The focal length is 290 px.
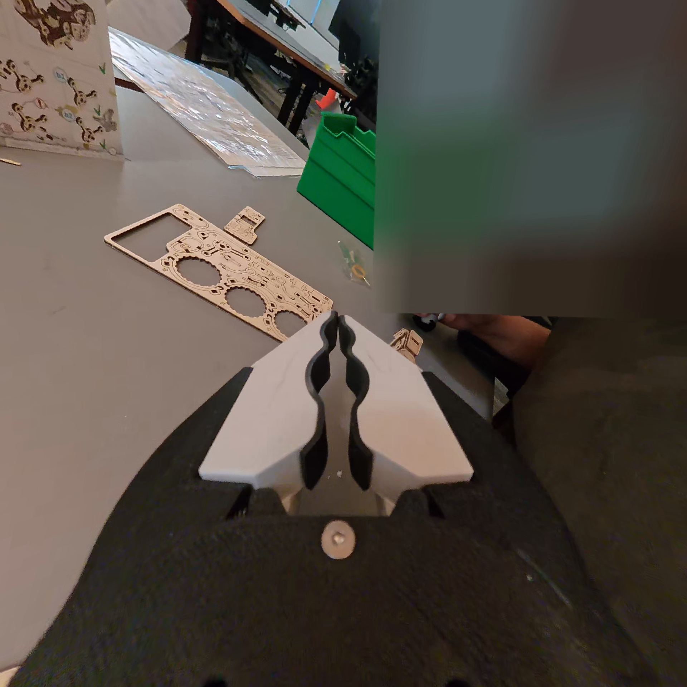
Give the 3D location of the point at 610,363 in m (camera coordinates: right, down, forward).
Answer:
(0.230, 0.017, 0.248)

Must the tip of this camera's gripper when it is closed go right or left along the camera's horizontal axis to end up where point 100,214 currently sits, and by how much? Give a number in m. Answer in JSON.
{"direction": "left", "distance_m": 0.175}

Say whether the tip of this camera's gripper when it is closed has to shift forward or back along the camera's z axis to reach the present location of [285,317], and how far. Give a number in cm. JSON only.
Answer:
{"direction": "forward", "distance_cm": 9.6}

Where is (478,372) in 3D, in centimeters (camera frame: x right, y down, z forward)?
(18.6, 4.0, 39.7)

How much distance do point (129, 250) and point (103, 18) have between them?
0.564 feet

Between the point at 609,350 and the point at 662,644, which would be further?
the point at 609,350

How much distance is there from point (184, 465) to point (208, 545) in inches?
0.88

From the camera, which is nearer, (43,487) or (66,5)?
(43,487)

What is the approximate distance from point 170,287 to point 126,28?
104.72 inches

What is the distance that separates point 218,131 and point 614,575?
60.5 centimetres

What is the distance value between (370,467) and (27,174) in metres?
0.289

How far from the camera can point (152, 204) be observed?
0.243m

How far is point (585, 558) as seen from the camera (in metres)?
0.198

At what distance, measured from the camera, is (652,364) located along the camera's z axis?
223mm

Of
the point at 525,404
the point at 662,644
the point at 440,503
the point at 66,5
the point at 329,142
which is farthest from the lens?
the point at 329,142

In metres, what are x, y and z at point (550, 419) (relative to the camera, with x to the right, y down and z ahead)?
(0.194, 0.071, 0.269)

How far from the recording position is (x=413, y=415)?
7.9cm

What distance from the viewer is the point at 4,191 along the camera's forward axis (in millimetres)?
177

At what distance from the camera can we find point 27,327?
141mm

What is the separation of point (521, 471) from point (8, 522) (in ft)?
0.551

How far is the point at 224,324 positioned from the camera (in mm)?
209

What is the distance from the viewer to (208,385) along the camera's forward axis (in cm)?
17.5

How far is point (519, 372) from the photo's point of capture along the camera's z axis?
0.393 m

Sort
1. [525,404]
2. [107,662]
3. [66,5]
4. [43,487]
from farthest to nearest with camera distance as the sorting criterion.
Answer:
[525,404]
[66,5]
[43,487]
[107,662]

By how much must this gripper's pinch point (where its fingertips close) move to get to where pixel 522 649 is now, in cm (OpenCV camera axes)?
(2.4, 5.6, -11.3)

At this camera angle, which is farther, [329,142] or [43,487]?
[329,142]

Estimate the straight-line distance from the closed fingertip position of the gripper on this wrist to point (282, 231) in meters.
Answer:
0.230
